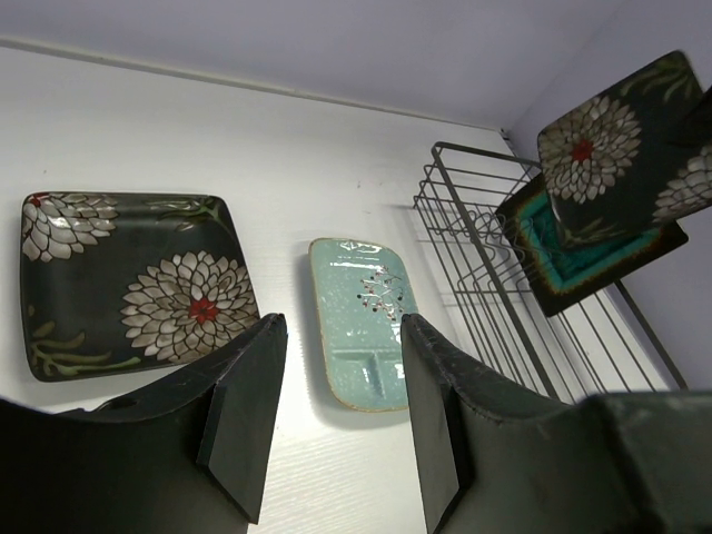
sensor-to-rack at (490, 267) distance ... 22 inches
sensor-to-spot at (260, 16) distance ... 24 inches
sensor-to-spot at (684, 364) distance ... 30 inches
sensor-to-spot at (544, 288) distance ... 26 inches
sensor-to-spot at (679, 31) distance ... 29 inches
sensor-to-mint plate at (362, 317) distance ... 20 inches
